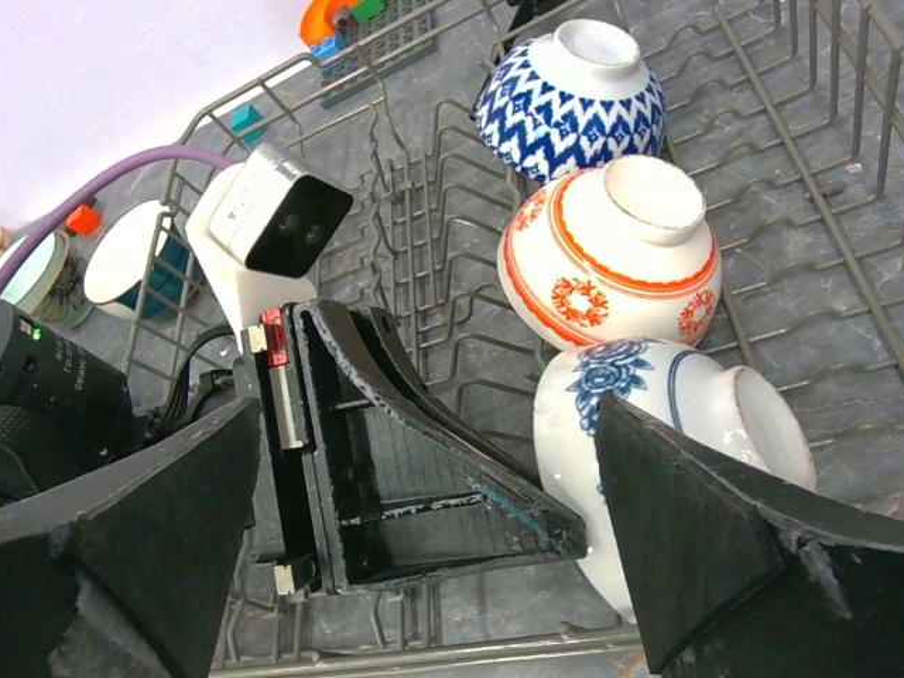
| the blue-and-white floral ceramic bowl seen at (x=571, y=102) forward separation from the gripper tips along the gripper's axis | 21.8cm. |
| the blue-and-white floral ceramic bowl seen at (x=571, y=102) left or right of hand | Right. |
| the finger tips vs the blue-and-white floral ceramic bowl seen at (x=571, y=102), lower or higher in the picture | Lower. |
